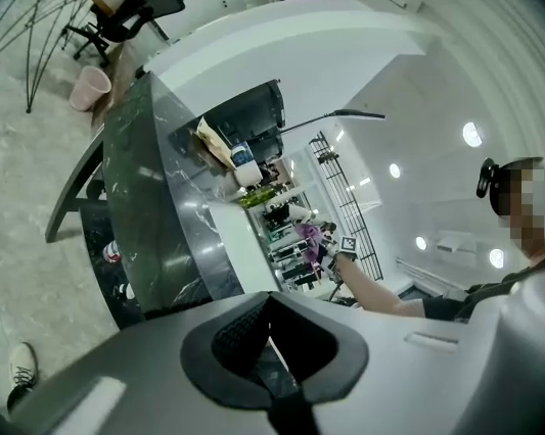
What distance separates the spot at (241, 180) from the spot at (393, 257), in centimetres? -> Approx. 752.8 centimetres
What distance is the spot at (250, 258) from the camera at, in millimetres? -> Approx. 387 millimetres
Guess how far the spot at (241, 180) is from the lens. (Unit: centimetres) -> Approx. 56.6 centimetres
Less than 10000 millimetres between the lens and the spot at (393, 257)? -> Yes
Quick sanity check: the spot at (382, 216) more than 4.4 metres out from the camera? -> Yes
